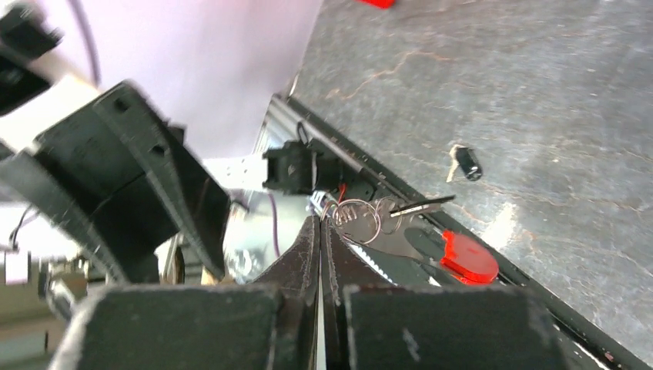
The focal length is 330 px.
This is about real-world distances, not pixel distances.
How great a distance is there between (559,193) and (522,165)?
4.9 centimetres

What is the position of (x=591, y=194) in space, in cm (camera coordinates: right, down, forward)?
(27.2, 0.9, 33.6)

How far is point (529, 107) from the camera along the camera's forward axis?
0.38m

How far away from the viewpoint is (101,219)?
197 millimetres

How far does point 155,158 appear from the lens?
0.19 metres

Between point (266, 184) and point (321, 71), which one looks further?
point (321, 71)

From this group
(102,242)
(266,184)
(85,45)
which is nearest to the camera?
(102,242)

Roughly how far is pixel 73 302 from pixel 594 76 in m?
0.79

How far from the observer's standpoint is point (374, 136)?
564 millimetres

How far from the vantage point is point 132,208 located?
0.22 meters

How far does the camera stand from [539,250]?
1.210ft

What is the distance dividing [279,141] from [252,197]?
0.597 ft

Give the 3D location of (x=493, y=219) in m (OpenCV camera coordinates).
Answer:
(0.209, 0.042, 0.409)

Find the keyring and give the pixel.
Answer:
(358, 218)

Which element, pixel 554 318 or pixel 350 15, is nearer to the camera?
pixel 554 318

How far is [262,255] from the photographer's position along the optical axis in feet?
2.71

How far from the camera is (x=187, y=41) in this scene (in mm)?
653

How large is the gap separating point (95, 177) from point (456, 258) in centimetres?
21.5
